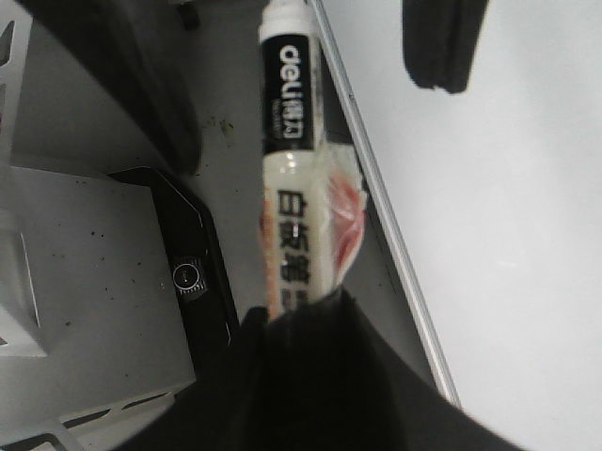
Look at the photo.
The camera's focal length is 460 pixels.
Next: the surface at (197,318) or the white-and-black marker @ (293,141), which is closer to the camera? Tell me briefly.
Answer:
The white-and-black marker @ (293,141) is closer to the camera.
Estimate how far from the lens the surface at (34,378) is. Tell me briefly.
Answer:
Looks like 48.1 centimeters.
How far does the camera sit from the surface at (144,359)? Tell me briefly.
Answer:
68.9 centimeters from the camera.
